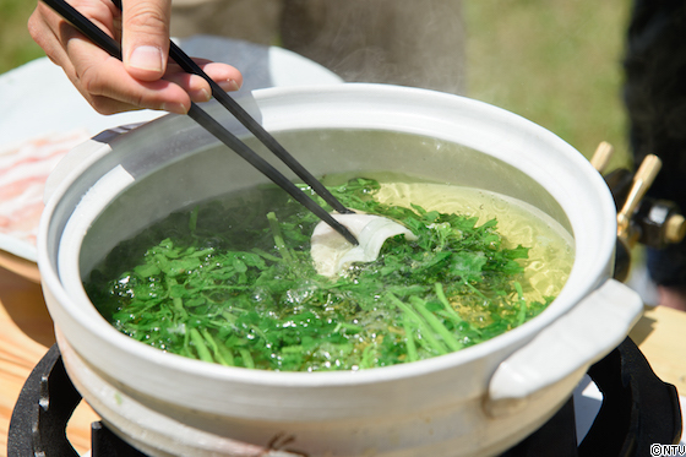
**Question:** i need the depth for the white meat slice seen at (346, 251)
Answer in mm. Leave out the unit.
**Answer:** 554

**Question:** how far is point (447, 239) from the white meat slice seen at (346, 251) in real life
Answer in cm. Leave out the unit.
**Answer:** 6.5

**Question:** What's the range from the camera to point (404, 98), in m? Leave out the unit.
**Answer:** 0.570

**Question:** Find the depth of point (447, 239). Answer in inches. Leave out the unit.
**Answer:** 21.8

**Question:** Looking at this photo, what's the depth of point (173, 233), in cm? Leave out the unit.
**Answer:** 56.7

